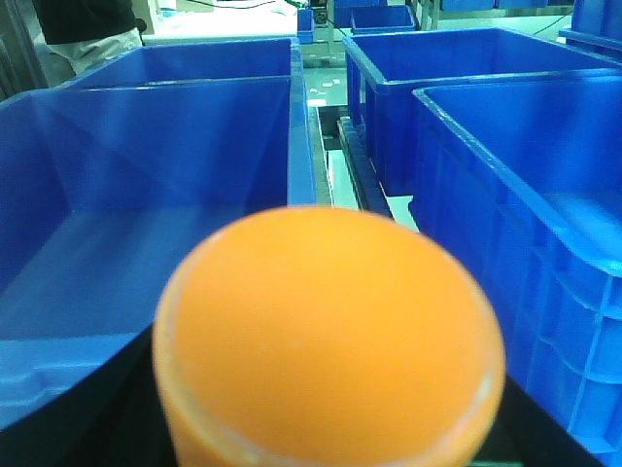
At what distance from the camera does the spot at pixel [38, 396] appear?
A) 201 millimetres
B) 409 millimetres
A
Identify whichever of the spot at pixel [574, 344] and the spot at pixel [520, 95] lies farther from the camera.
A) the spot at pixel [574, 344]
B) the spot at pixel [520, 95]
B
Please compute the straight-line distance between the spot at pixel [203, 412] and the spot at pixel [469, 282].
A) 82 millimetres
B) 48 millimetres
B
